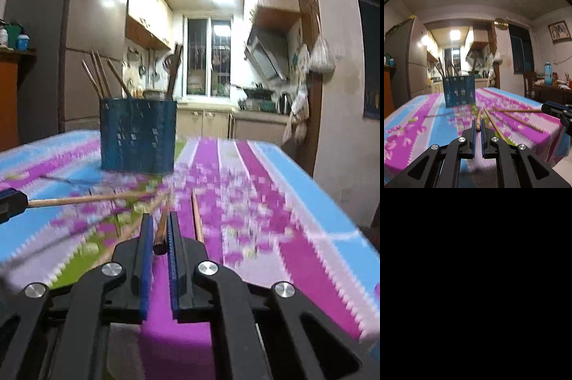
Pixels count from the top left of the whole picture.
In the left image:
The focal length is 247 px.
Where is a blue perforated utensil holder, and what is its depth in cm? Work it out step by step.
Location: (137, 138)
Endpoints: (100, 135), (175, 137)
Size in the image = sqrt((175 - 100)^2 + (137 - 135)^2) = 75 px
Actual size: about 14.2 cm
Depth = focal length * actual size / size in the image = 247 * 14.2 / 75 = 46.8 cm
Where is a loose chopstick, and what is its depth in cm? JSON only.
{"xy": [196, 218], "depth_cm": 28.5}
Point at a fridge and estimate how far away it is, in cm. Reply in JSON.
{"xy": [83, 37], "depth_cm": 108.9}
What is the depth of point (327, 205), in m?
0.321
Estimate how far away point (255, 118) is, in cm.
171.2
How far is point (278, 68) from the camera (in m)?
2.091
